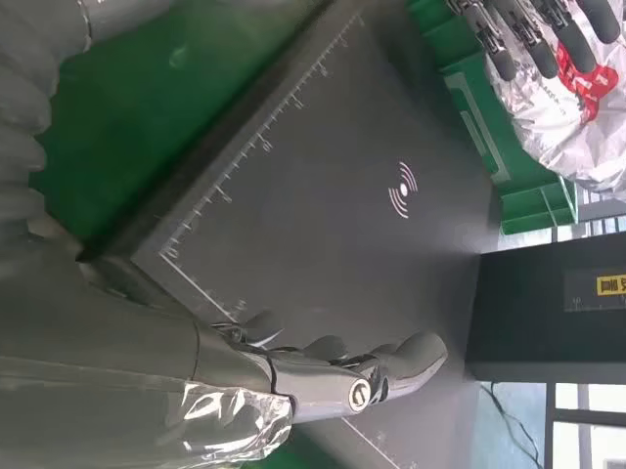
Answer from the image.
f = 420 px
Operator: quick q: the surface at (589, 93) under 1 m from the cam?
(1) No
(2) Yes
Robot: (2) Yes
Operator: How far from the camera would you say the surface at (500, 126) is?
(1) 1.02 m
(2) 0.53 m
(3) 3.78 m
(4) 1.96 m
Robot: (2) 0.53 m
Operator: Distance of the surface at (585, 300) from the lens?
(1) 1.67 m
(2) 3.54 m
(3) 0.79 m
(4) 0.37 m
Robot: (4) 0.37 m
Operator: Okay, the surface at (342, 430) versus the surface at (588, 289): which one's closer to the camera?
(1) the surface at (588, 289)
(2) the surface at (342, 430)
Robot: (2) the surface at (342, 430)
